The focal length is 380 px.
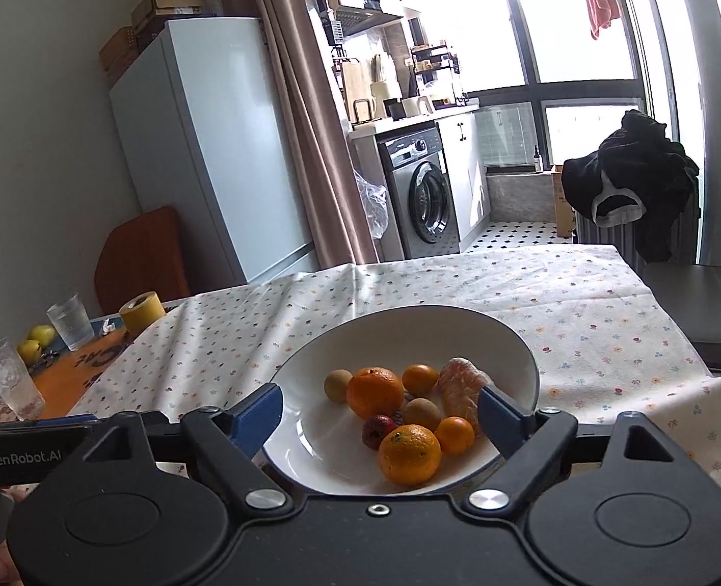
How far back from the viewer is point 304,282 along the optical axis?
56.8cm

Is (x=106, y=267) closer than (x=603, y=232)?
No

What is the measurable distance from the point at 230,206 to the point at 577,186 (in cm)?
105.6

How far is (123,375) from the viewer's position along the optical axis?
0.452 metres

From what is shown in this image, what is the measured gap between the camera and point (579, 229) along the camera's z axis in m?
1.085

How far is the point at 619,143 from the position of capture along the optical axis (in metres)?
0.903

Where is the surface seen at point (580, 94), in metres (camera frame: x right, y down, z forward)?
(1.489, -1.381, 2.028)

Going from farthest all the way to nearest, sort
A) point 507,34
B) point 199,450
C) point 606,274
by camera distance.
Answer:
1. point 507,34
2. point 606,274
3. point 199,450

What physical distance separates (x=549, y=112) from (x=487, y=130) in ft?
1.711

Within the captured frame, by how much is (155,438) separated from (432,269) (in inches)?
18.17

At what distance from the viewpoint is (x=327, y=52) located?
1.249m

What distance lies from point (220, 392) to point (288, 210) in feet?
3.175

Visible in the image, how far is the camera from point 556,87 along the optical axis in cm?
210.0

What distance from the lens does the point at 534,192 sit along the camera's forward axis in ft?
8.090

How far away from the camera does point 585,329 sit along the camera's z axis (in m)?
0.306

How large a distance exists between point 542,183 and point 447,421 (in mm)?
2615

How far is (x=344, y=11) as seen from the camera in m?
1.576

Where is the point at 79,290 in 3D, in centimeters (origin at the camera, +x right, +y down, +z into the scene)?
(-105.1, -1.2, 113.2)

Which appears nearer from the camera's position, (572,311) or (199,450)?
(199,450)

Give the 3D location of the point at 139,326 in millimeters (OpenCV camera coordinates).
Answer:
(-380, 56, 573)

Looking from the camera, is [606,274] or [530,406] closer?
[530,406]

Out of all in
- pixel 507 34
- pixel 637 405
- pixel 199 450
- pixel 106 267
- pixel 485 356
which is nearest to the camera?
pixel 199 450

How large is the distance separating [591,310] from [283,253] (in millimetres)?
1047
